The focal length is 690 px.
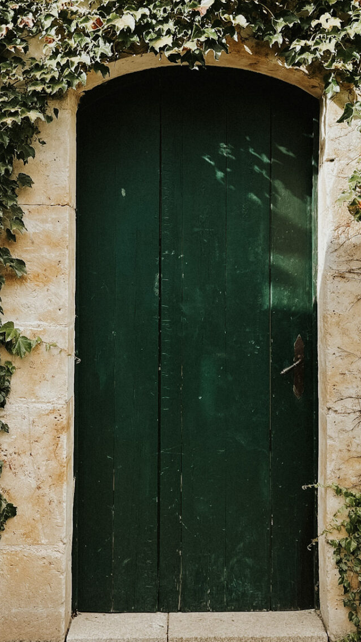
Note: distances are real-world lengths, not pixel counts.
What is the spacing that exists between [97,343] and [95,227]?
0.54 m

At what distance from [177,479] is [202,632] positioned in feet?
2.09

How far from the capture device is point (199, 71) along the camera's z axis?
3.17 metres

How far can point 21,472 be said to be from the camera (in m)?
3.02

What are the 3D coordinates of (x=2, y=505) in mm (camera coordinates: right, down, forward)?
(-750, 772, 3009)

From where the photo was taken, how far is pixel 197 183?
3.20m

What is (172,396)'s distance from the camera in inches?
128

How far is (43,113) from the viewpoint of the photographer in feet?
9.38

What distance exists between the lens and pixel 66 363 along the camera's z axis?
300cm

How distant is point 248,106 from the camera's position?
126 inches

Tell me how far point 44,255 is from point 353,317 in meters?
1.36

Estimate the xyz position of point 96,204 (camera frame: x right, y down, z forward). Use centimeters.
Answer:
(-39, -55, 320)

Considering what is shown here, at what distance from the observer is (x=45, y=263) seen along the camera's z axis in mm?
2974

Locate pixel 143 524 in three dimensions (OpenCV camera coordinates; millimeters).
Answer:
(-168, 932, 3283)

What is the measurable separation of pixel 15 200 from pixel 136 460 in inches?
51.3

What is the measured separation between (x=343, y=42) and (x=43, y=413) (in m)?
2.03

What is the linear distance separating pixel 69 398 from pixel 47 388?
11 cm

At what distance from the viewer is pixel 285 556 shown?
10.8 ft
